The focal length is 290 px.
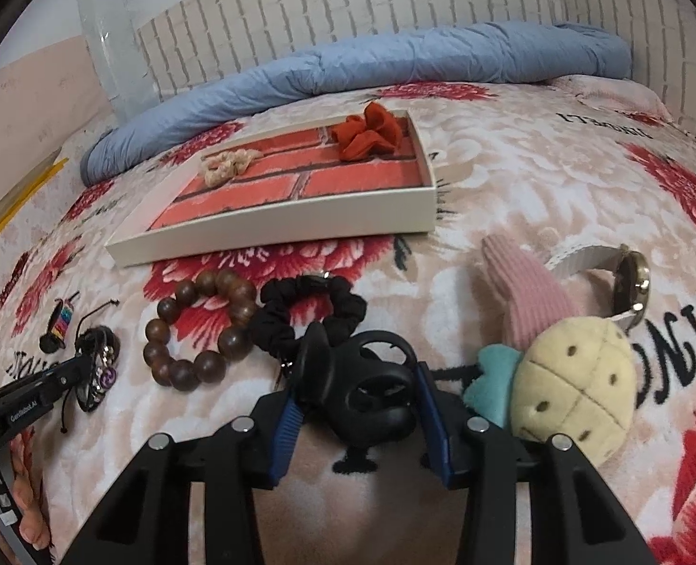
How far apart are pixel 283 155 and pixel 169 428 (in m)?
0.350

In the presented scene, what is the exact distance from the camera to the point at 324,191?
10.42 inches

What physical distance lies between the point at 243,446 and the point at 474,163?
293mm

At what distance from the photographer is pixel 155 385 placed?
152 millimetres

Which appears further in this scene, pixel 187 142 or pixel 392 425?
pixel 187 142

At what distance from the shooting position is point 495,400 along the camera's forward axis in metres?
0.085

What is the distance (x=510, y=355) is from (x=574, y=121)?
517 mm

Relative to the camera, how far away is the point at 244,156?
13.39 inches

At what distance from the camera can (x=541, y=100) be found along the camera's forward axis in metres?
0.443

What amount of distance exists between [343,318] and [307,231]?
0.292 ft

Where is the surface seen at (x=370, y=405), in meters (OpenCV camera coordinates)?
(0.009, 0.048, 0.108)

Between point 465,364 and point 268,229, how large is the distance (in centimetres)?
16.4

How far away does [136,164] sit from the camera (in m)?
0.774

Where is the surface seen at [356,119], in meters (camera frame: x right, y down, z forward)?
(0.009, -0.206, 0.330)

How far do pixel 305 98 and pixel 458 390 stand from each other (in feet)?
2.693

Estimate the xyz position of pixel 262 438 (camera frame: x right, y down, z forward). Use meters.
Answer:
(-0.025, 0.045, 0.074)

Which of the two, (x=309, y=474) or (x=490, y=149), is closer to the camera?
(x=309, y=474)

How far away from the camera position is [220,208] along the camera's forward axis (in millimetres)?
290

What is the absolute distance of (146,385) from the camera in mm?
153

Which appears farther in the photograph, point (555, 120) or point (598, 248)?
point (555, 120)

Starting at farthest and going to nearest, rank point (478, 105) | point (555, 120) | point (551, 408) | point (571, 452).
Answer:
point (478, 105)
point (555, 120)
point (551, 408)
point (571, 452)

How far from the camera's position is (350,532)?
0.083m

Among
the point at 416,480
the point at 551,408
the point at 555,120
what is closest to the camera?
the point at 551,408
